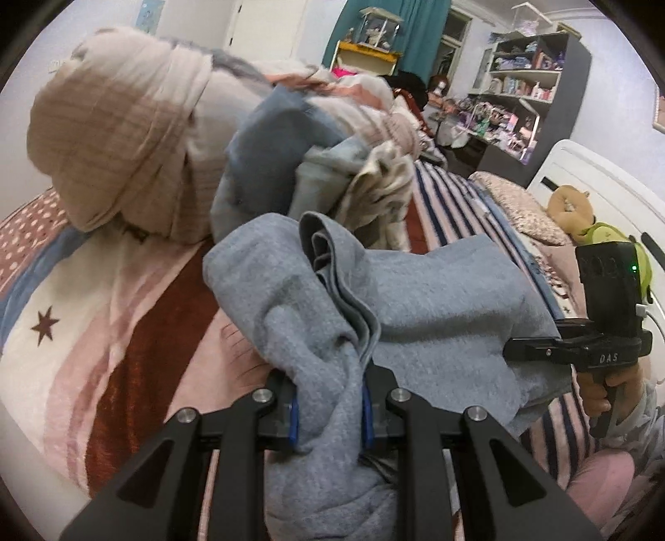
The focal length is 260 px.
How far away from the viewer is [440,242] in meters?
0.530

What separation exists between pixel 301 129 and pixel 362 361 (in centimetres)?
19.4

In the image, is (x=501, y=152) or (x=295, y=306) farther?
(x=501, y=152)

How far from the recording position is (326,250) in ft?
0.383

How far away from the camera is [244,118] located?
0.246m

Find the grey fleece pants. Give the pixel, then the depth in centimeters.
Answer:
(416, 299), 14.9 centimeters

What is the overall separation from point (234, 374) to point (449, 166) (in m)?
2.143

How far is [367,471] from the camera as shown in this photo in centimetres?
7.6

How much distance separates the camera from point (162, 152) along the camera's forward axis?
19.8 cm

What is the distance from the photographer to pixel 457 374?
0.140m

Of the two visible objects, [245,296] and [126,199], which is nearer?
[245,296]

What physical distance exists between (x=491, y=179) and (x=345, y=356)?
1.515 meters

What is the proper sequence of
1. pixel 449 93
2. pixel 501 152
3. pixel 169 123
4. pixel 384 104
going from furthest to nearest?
pixel 449 93 → pixel 501 152 → pixel 384 104 → pixel 169 123

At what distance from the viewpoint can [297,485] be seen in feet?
0.214

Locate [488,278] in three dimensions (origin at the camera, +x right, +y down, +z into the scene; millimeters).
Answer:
(128, -2, 179)

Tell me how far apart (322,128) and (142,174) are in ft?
0.628

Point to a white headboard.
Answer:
[602,183]

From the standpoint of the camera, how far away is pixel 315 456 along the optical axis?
6.9 centimetres

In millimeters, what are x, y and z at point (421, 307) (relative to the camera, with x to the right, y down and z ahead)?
(54, 16, 145)
